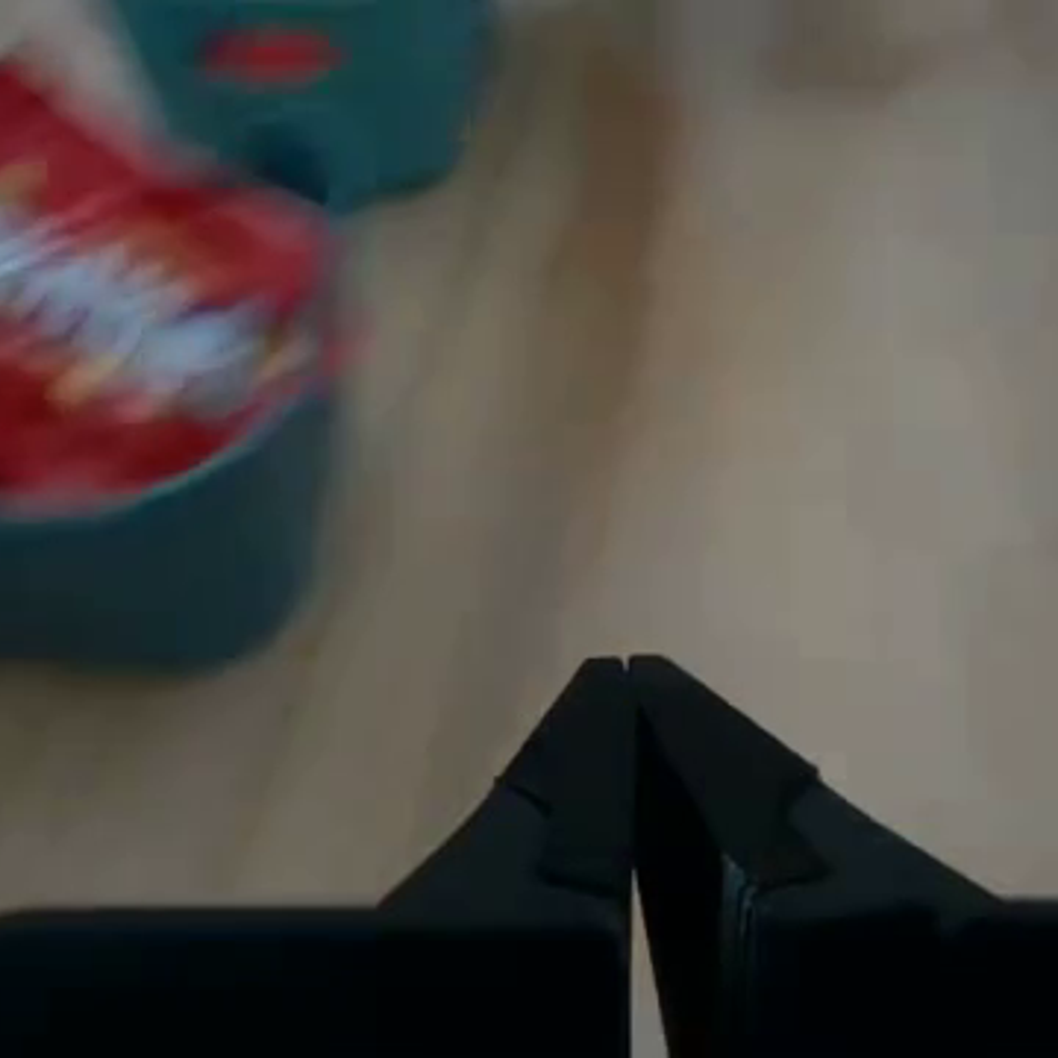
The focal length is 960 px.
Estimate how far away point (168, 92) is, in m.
0.250
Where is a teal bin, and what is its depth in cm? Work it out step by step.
Position in the image: (345, 74)
Endpoints: (160, 102), (474, 102)
Span in the image = 474 - 160 = 314 px
Real span ≈ 8.4 cm
Depth = focal length * real span / span in the image = 960 * 8.4 / 314 = 25.7 cm
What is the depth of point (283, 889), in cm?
15.1
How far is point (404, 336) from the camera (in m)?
0.231
